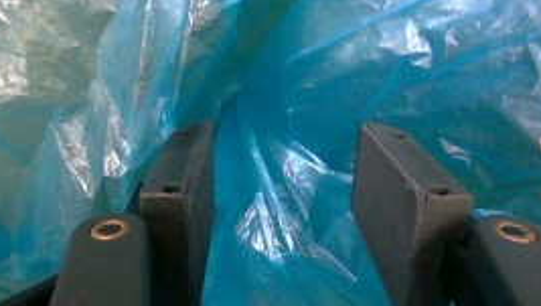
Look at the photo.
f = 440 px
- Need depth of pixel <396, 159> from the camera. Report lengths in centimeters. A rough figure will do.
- Around 8 centimeters.
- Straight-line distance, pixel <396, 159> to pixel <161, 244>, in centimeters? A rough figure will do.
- roughly 5 centimeters
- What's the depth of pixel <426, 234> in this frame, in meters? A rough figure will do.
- Estimated at 0.07 meters.
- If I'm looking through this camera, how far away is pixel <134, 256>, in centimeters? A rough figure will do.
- About 6 centimeters.
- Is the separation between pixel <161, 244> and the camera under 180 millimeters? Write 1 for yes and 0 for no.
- 1
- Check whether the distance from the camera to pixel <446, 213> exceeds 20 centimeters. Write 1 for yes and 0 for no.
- 0
